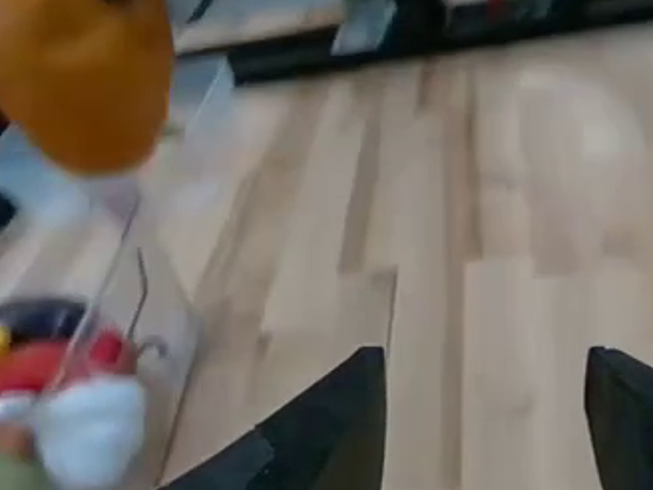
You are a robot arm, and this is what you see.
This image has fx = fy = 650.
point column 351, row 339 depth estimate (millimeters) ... 397
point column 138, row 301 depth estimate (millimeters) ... 365
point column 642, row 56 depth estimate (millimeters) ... 527
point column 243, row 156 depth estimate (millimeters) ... 590
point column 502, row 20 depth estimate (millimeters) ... 595
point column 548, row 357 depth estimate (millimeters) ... 342
